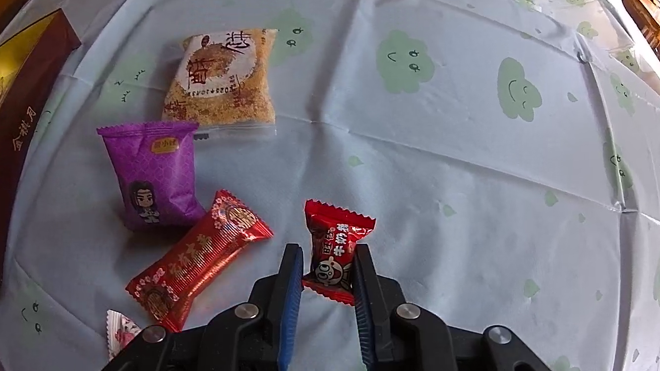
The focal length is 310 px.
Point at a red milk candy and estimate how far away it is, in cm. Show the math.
Pixel: (335, 247)
Edges: (318, 293), (342, 207)
Apparent span = √((342 − 318)² + (293 − 207)²) = 89 px
True span ≈ 3.5 cm
Distance = focal length × true span / apparent span = 310 × 3.5 / 89 = 12.2 cm
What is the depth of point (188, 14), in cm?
23.1
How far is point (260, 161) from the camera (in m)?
0.174
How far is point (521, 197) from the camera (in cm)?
16.8
